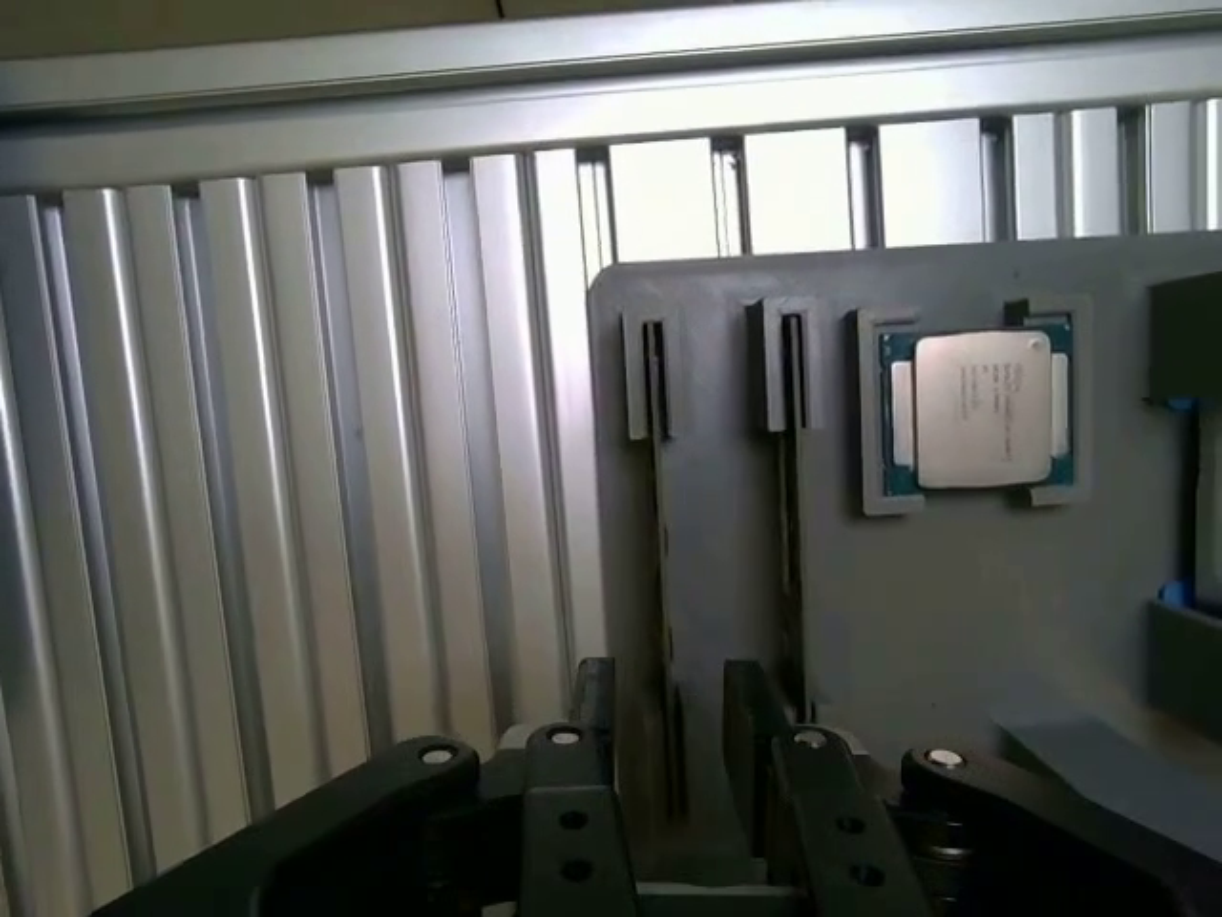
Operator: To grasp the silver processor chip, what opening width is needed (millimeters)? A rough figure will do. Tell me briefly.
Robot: 38 millimetres
